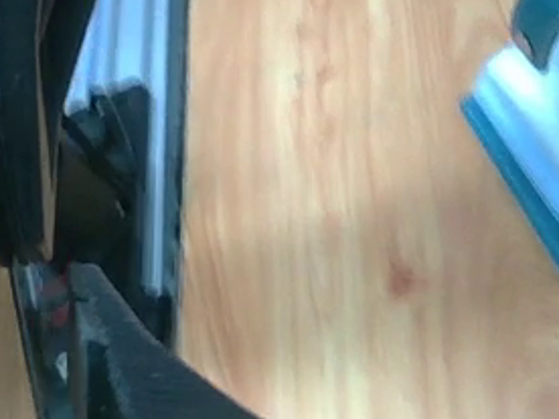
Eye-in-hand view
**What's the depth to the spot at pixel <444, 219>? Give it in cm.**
I'd estimate 40.8 centimetres.

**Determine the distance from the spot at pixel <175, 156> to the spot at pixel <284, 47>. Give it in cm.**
approx 8.7 centimetres

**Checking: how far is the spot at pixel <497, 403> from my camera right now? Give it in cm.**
It's roughly 36.0 centimetres from the lens.

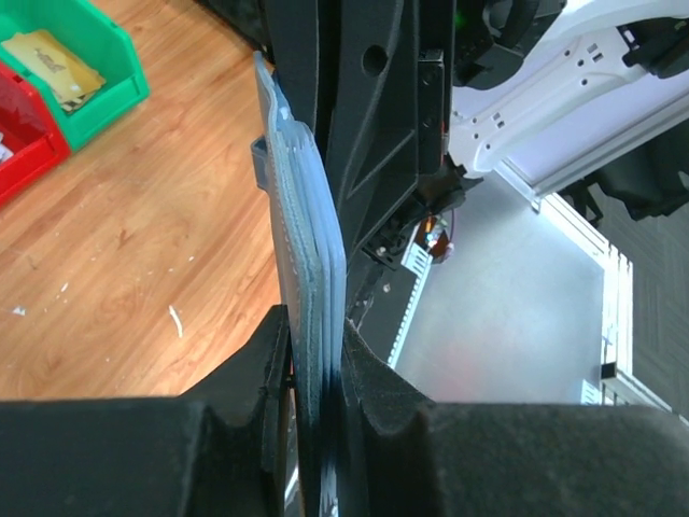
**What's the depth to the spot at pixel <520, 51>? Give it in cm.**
I'd estimate 28.1 centimetres.

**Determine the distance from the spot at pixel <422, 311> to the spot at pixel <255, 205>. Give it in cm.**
approx 26.7 centimetres

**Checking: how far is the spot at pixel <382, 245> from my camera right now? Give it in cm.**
It's roughly 63.8 centimetres from the lens.

